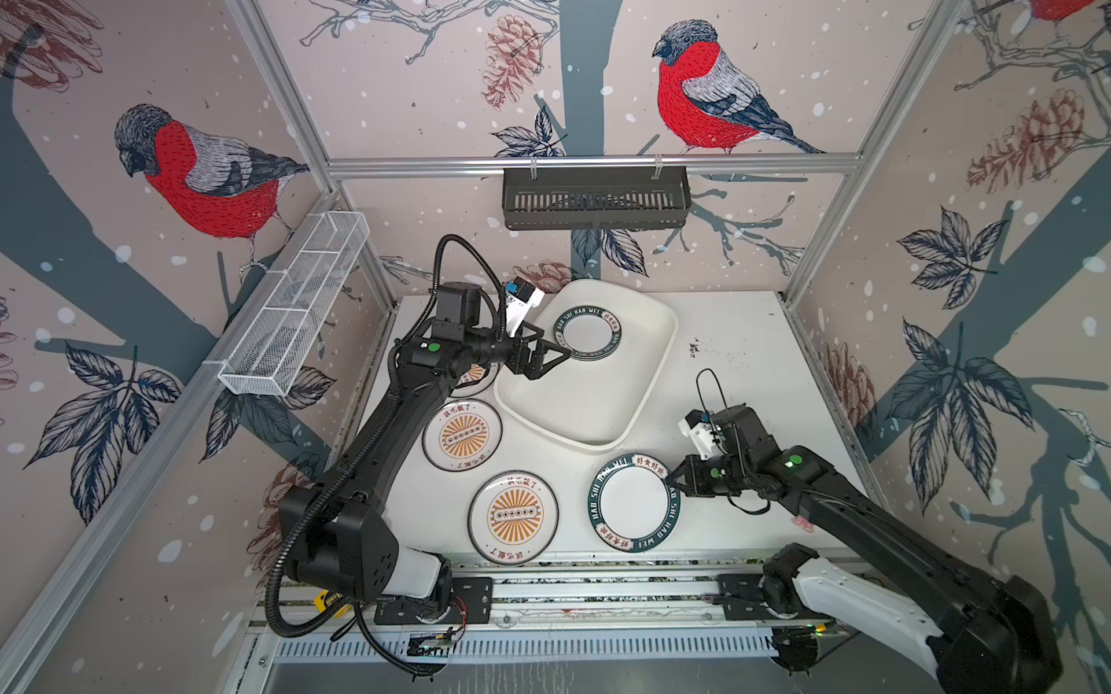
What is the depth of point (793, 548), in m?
0.687
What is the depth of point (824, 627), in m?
0.709
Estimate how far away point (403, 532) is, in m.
0.827
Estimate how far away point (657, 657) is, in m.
0.700
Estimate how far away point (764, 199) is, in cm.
103.8
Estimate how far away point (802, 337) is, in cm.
119.9
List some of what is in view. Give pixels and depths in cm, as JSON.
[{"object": "black hanging wire basket", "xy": [556, 202], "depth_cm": 106.9}]
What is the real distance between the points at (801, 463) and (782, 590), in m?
0.234
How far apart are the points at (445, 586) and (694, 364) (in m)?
0.746
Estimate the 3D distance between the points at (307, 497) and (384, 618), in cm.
46.3
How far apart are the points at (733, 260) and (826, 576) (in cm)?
80.9
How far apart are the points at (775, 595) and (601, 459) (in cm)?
38.0
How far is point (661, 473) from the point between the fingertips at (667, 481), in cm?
1.8
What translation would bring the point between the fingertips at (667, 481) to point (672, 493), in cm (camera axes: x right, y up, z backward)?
0.5, -1.7, 1.7
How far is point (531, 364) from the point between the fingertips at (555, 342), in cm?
10.0
